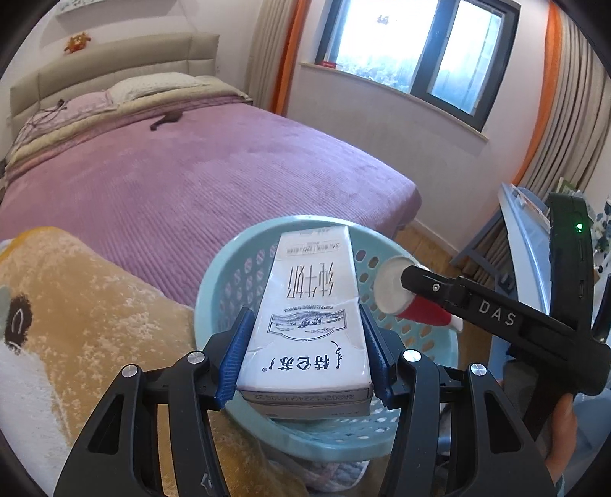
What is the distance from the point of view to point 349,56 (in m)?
1.407

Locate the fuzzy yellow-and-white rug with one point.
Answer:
(76, 325)

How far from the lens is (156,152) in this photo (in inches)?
26.61

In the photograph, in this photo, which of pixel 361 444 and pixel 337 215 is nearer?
pixel 361 444

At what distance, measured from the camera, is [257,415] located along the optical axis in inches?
4.78

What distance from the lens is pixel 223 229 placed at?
47.7 centimetres

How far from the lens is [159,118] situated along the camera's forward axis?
968 millimetres

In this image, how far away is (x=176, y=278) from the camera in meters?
0.366

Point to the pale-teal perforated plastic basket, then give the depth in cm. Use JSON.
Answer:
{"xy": [214, 282], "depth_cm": 18.4}

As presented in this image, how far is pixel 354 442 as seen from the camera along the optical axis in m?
0.121

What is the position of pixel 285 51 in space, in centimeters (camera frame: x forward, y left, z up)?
(148.6, 17.3, 176.8)

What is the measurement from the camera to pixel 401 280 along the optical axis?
17.5cm

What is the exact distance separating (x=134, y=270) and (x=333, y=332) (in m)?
0.416

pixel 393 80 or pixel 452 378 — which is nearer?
pixel 452 378

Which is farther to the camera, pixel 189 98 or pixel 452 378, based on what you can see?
pixel 189 98

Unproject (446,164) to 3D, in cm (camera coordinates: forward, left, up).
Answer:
(130.7, -95.3, 60.4)

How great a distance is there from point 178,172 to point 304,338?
69.2 centimetres

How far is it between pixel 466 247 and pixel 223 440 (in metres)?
1.743

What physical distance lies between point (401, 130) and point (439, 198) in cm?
54.9
